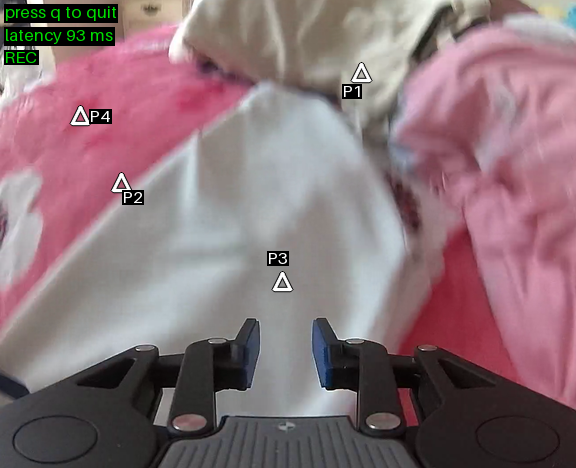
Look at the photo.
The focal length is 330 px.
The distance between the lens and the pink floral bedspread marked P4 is 0.45 m.
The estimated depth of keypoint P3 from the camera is 0.26 m.
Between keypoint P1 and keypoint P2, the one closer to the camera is keypoint P2.
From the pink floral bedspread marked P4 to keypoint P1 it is 0.45 m.
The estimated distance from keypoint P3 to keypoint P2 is 0.23 m.
